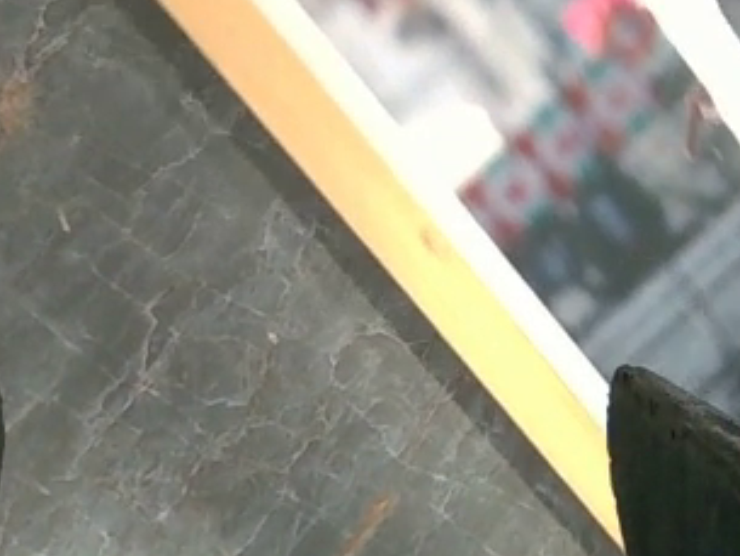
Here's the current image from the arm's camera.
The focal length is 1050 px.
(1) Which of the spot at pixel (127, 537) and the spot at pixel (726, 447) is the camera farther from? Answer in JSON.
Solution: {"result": "spot at pixel (127, 537)"}
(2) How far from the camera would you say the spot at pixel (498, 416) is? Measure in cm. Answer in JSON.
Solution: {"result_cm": 34.9}
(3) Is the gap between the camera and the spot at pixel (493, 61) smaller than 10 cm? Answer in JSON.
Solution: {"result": false}
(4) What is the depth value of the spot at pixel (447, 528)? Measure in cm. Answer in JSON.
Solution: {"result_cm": 34.4}
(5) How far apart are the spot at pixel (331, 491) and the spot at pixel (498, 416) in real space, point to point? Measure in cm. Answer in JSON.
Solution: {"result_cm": 6.1}
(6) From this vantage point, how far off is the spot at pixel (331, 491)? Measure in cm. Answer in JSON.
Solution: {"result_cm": 33.1}
